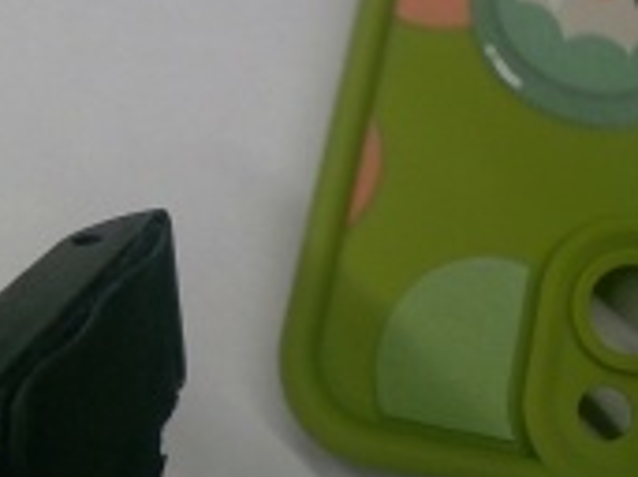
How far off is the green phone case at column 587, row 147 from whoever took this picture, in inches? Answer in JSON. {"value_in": 4.7}
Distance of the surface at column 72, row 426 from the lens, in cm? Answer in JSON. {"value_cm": 7.3}
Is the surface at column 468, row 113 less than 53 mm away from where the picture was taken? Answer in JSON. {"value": false}
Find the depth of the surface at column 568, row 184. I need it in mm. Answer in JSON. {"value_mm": 120}
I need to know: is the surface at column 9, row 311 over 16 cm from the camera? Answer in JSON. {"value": false}
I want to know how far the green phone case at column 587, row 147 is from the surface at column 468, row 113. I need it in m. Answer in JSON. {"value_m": 0.019}
